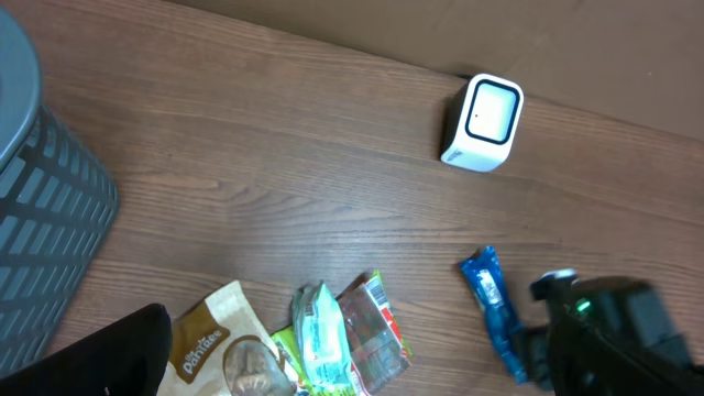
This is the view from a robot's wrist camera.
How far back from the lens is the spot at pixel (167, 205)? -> It's about 466 millimeters away.
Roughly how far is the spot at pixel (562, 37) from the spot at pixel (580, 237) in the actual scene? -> Around 321 millimeters.
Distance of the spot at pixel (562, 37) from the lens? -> Close to 503 millimeters.
